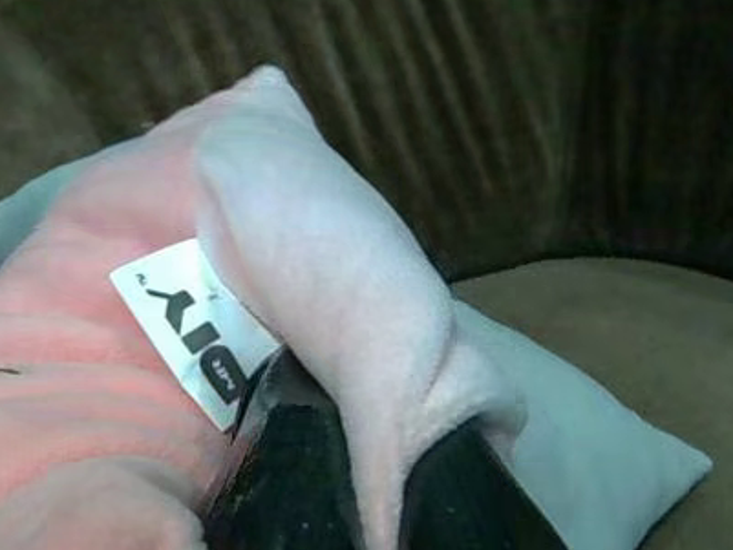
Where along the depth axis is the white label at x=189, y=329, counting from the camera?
about 10.9 cm
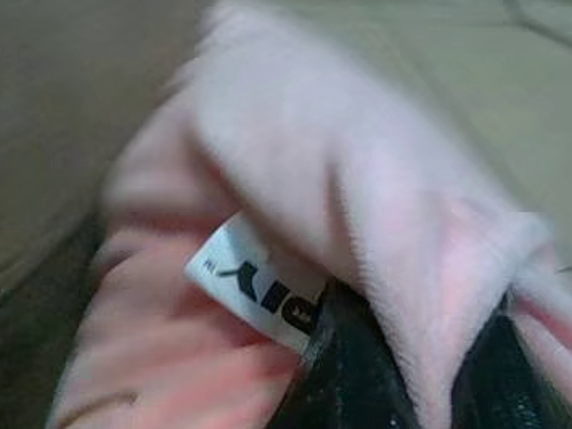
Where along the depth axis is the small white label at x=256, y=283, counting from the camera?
about 11.6 cm
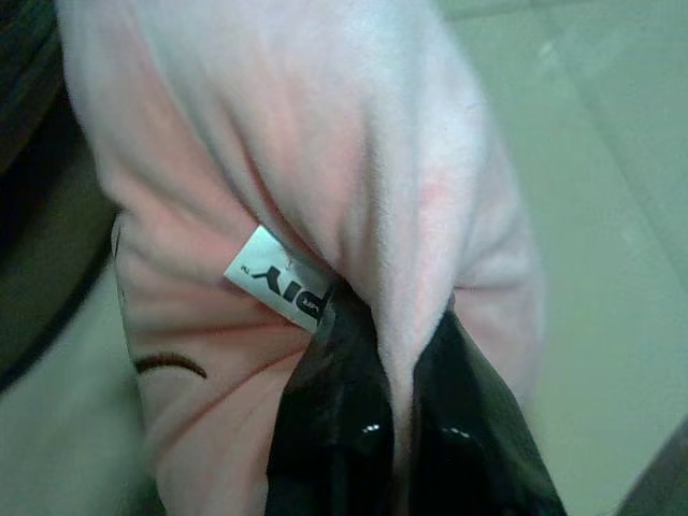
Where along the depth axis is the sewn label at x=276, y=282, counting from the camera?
about 10.7 cm
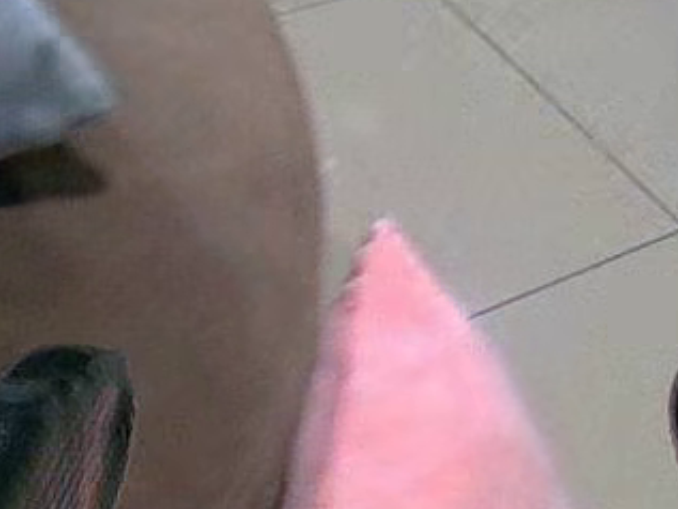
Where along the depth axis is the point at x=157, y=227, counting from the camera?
about 40.6 cm
